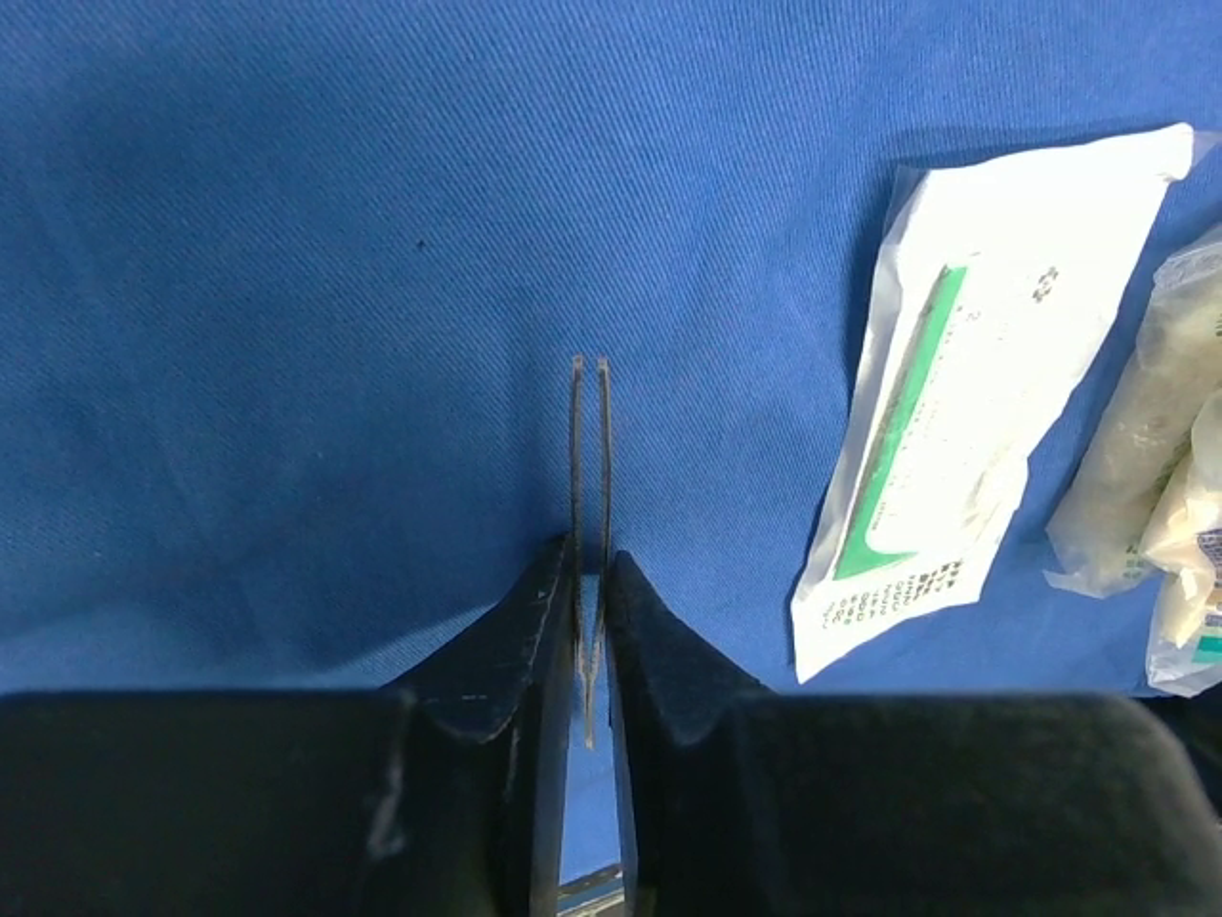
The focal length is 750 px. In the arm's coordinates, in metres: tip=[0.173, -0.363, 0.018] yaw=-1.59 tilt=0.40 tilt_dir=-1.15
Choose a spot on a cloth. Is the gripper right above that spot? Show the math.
Cloth: pixel (319, 239)
Spot straight below the gripper: (587, 558)
Error right in the image ≈ -0.034 m
Error up in the image ≈ 0.074 m
Image right, in the arm's axes = (cos(yaw), sin(yaw)) = (cos(-1.59), sin(-1.59)) = (-0.019, -1.000)
Image up, in the arm's axes = (-sin(yaw), cos(yaw)) = (1.000, -0.019)
Move = error right × image right + error up × image up = -0.034 × (-0.019, -1.000) + 0.074 × (1.000, -0.019) = (0.075, 0.033) m
Goal = tip + move = (0.173, -0.363) + (0.075, 0.033) = (0.248, -0.330) m
Length of the move = √(0.075² + 0.033²) = 0.082 m
Lined up (within 0.02 m)? 0.082 ≥ 0.02, so no
